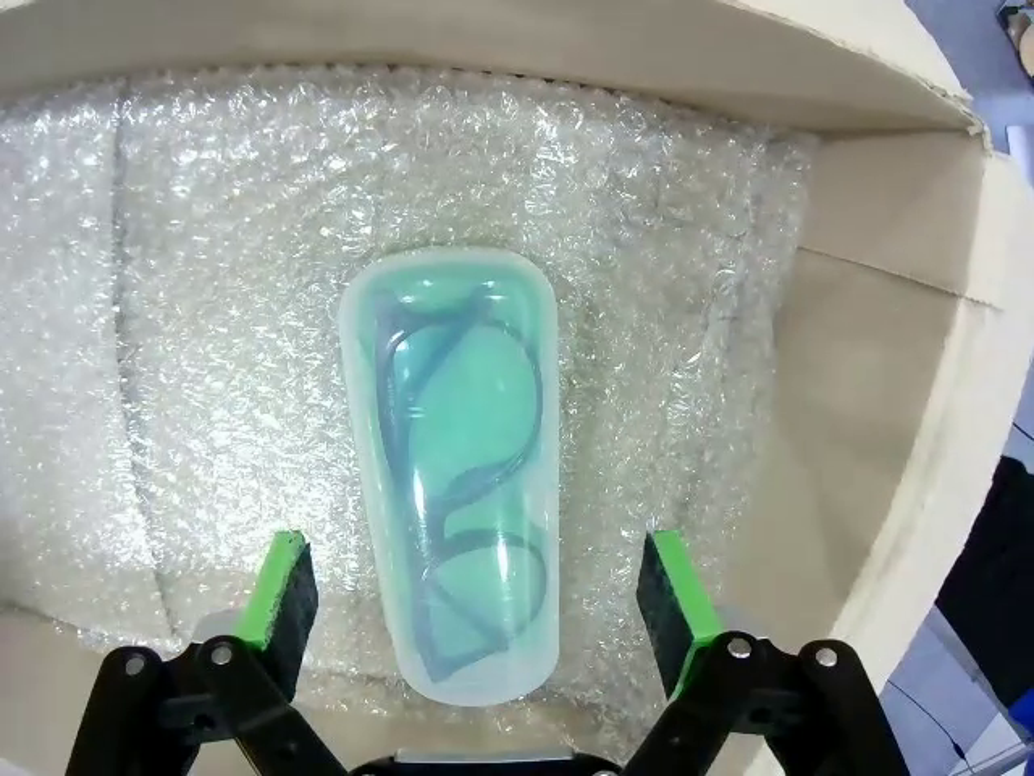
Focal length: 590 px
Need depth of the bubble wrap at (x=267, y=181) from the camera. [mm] 159 millimetres.
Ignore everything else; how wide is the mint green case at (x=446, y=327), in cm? 6.2 centimetres.
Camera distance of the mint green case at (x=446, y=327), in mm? 164 millimetres.
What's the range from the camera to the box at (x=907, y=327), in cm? 11.3 centimetres.
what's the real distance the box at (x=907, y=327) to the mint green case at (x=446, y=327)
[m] 0.120 metres.
